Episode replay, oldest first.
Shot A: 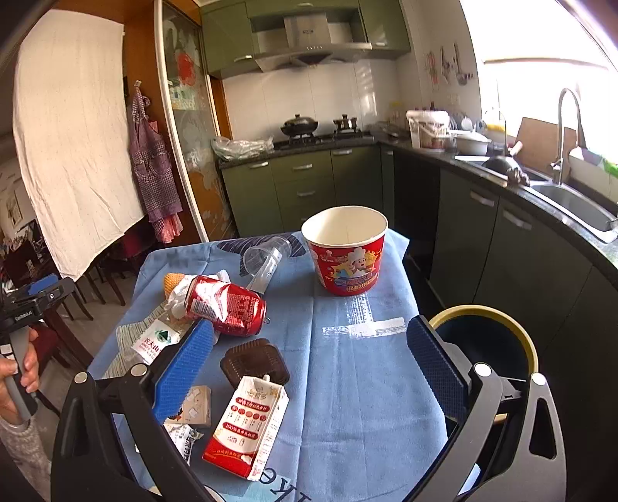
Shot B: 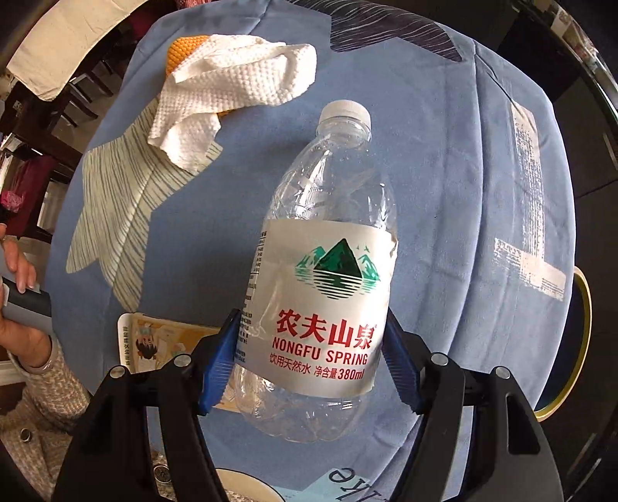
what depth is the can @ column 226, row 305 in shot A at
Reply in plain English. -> The image puts the can @ column 226, row 305 in shot A at a depth of 0.311 metres.
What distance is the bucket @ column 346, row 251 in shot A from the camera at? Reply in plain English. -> The bucket @ column 346, row 251 in shot A has a depth from the camera of 0.326 metres.
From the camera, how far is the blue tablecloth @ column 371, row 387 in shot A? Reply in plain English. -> The image puts the blue tablecloth @ column 371, row 387 in shot A at a depth of 0.240 metres.
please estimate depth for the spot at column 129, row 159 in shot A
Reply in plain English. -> Relative to the camera, the spot at column 129, row 159 in shot A sits at a depth of 1.037 metres.
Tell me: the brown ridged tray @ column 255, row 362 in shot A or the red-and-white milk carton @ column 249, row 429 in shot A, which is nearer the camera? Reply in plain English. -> The nearer to the camera, of the brown ridged tray @ column 255, row 362 in shot A and the red-and-white milk carton @ column 249, row 429 in shot A, is the red-and-white milk carton.
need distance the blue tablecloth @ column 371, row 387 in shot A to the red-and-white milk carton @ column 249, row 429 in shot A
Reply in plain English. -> The distance from the blue tablecloth @ column 371, row 387 in shot A to the red-and-white milk carton @ column 249, row 429 in shot A is 0.145 metres.
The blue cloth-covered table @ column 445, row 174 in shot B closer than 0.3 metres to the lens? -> yes
